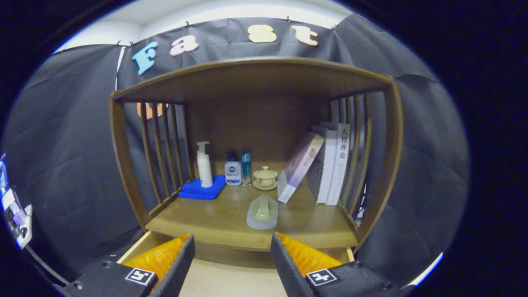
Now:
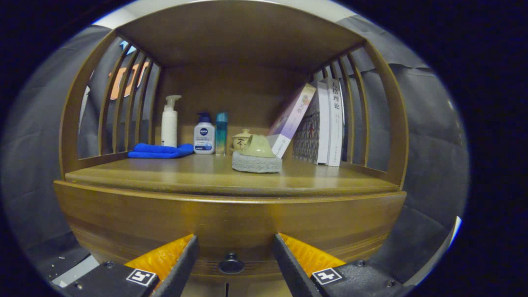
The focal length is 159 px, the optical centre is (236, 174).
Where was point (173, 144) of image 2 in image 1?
[210, 183]
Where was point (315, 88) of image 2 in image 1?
[323, 139]
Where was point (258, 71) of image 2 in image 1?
[275, 105]
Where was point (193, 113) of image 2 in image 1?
[222, 151]
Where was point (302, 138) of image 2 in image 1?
[311, 177]
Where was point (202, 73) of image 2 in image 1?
[222, 110]
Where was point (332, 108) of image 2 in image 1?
[337, 158]
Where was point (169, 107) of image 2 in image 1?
[201, 152]
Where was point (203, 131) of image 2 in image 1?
[232, 169]
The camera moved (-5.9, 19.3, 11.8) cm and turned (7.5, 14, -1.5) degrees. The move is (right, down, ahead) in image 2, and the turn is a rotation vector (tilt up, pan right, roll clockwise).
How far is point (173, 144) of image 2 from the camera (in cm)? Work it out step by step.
Match in image 1: (210, 183)
Lens distortion: too large to triangulate
Depth by eye: about 40.8 cm
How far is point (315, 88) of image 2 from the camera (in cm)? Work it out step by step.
Match in image 1: (323, 139)
Lens distortion: too large to triangulate
Depth by eye: about 29.8 cm
